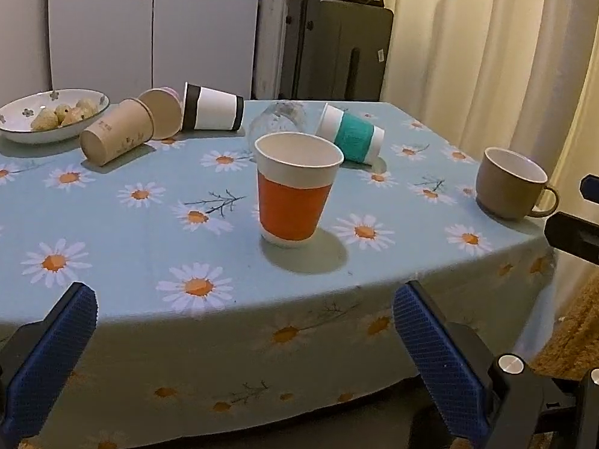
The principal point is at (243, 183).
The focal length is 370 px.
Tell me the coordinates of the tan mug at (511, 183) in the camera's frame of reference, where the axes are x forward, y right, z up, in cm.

[37.3, 32.4, -0.1]

